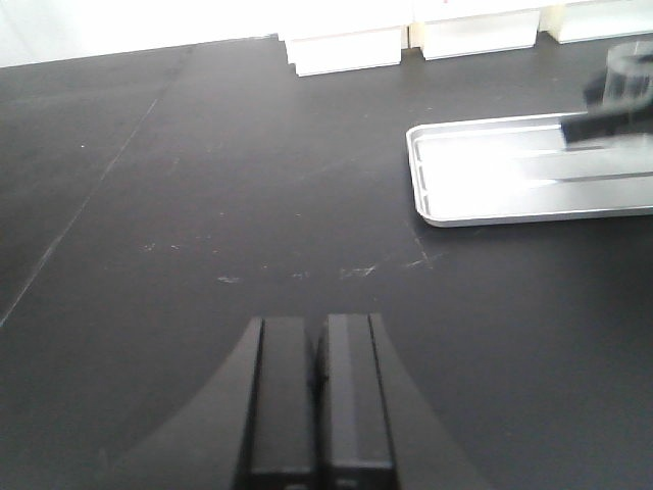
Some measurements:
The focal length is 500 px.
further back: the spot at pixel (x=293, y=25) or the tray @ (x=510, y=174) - The spot at pixel (x=293, y=25)
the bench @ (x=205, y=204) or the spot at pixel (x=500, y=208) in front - The spot at pixel (x=500, y=208)
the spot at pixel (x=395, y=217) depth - 0.371 m
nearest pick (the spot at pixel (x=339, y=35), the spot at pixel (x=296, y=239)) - The spot at pixel (x=296, y=239)
